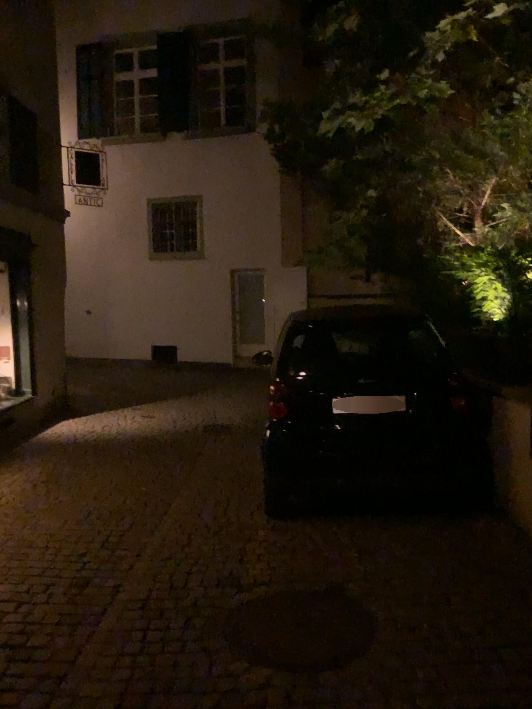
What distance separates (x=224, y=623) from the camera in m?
2.92

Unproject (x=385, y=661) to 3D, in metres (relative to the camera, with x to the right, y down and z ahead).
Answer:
(0.52, 1.36, 2.55)

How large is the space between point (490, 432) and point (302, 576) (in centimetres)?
197

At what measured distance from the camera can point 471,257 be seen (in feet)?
14.8

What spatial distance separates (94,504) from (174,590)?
1.66 meters

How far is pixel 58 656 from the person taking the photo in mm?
2695

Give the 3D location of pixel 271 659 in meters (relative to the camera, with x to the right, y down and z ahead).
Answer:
(0.03, 1.38, 2.60)

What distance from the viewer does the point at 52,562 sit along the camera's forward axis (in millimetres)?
3668

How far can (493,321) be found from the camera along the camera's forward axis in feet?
15.0

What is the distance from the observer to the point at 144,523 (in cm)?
430

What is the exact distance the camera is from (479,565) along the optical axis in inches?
133

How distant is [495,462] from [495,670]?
209cm

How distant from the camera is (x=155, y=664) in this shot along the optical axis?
103 inches

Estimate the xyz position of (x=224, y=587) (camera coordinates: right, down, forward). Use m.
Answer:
(-0.23, 1.34, 3.30)

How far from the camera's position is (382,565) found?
345 cm
